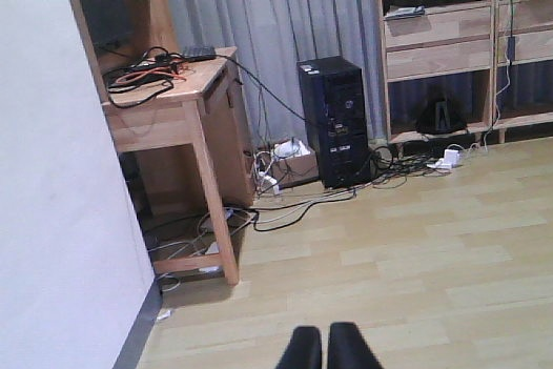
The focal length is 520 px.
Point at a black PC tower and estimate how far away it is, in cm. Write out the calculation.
Pixel: (336, 120)
Edges: (326, 56), (346, 186)
Size in the image = sqrt((346 - 326)^2 + (186 - 56)^2) = 132 px
True size: about 71.7 cm
Depth = focal length * true size / size in the image = 520 * 71.7 / 132 = 282.5 cm
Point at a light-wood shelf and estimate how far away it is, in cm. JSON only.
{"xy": [489, 62], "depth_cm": 278.7}
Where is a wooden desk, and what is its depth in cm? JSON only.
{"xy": [168, 100], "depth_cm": 167.9}
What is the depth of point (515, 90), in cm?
322.0
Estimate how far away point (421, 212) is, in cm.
234.3
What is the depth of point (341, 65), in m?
2.60
